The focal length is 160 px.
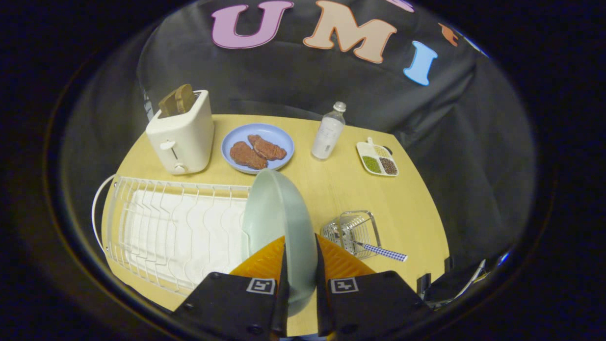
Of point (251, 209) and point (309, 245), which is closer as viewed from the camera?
point (309, 245)

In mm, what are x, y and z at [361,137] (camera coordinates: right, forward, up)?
(236, 611, 157)

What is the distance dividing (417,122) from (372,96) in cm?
33.7

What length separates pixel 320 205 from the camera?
1.202 feet

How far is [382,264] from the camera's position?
289mm

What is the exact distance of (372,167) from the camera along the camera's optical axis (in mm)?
479

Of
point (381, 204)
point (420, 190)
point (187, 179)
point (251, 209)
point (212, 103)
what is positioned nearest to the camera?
point (251, 209)

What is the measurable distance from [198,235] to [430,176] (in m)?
1.152

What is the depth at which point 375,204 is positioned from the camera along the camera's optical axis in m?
0.400

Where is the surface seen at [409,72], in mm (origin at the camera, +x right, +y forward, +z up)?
(483, 467, 522)

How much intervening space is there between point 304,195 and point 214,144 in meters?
0.315

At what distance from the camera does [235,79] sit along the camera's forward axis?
0.521 meters

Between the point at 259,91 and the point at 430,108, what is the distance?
2.839 ft

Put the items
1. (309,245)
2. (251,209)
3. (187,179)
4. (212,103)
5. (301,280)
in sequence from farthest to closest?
1. (212,103)
2. (187,179)
3. (251,209)
4. (309,245)
5. (301,280)

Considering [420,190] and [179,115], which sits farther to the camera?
[420,190]

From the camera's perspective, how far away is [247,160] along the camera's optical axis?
1.280 feet

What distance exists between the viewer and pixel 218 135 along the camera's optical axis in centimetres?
44.9

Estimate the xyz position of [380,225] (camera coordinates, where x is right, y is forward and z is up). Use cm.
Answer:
(20.2, 36.1, -16.3)

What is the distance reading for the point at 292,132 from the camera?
537 millimetres

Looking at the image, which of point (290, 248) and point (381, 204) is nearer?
point (290, 248)

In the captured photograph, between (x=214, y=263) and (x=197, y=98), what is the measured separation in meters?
0.430

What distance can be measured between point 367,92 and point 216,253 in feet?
2.682

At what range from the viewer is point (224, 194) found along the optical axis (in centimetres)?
31.6
